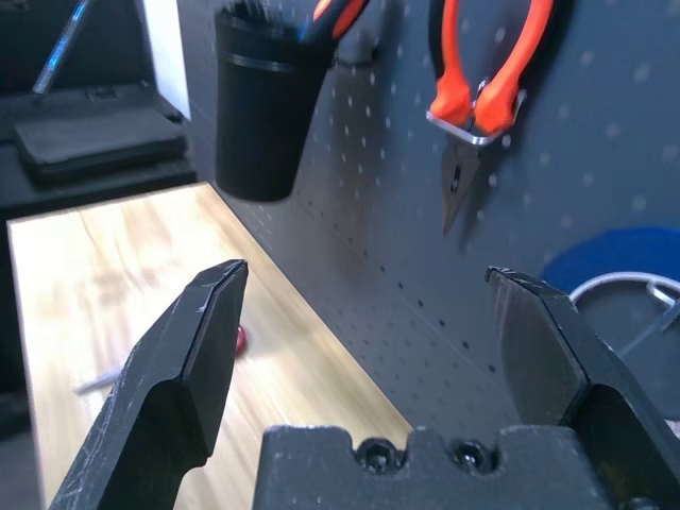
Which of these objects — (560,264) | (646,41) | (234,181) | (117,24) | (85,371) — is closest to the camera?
(646,41)

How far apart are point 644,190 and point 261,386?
13.87 inches

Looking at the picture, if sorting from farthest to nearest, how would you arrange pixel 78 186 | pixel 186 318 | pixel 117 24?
pixel 117 24, pixel 78 186, pixel 186 318

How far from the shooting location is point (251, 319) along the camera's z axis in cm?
49.1

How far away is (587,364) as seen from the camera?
0.08 meters

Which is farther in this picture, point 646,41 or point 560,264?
point 560,264

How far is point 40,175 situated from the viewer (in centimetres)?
84.0

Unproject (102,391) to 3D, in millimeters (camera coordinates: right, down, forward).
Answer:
(-220, 131, 399)

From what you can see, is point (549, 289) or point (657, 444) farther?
point (549, 289)

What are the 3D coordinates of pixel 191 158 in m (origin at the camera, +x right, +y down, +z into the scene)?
(-0.345, -0.233, 1.026)

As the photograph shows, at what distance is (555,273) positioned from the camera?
223 millimetres

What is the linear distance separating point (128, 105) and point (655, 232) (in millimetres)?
1245

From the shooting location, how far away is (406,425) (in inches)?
15.59

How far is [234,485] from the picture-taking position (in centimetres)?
34.1

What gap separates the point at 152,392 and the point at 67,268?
0.54 metres

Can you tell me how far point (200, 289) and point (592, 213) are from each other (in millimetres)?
189

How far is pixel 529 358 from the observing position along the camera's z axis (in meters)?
0.10

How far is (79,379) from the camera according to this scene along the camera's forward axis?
0.41 metres

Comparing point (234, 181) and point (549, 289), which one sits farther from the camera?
point (234, 181)

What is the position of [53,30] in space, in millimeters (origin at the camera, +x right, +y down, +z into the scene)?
(-767, -616, 1150)

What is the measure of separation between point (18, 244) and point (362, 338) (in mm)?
471

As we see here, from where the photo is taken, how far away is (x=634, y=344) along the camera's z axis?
199 mm

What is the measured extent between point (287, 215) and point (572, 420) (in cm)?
43.5
